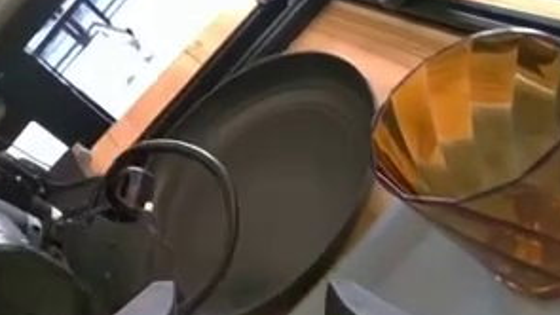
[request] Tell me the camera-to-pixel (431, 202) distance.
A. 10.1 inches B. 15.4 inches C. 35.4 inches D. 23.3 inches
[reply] A
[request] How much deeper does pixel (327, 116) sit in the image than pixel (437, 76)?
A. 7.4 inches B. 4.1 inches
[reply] A
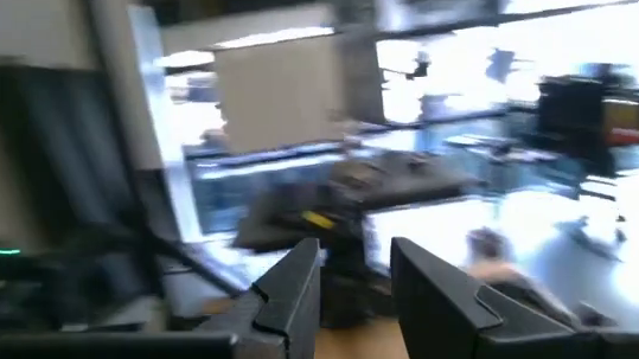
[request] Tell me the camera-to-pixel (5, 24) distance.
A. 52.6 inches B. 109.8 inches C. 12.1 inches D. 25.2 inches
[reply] B
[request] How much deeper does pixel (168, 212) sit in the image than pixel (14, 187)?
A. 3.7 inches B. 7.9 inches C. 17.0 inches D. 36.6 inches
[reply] D
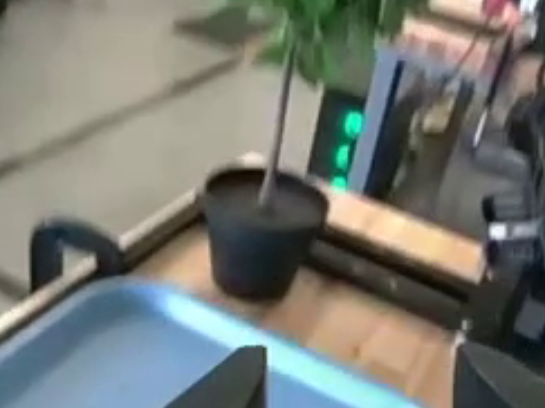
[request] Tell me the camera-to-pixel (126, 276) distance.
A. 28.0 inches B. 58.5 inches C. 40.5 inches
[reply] A
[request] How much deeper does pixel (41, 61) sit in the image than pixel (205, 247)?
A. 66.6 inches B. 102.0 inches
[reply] B
